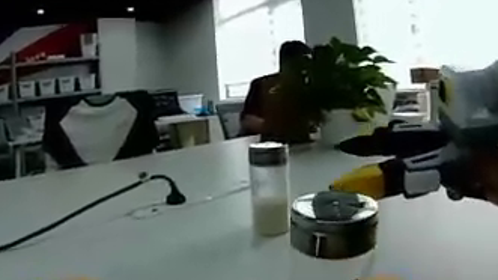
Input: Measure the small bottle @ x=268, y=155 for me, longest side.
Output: A ruler laid along the small bottle @ x=268, y=155 would read about 5 inches.
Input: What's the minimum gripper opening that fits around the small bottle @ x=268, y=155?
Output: The span of the small bottle @ x=268, y=155 from edge to edge is 2 inches.
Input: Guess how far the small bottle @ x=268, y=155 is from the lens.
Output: The image puts the small bottle @ x=268, y=155 at a depth of 16 inches.
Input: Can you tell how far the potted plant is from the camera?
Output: From the lens, the potted plant is about 38 inches away.
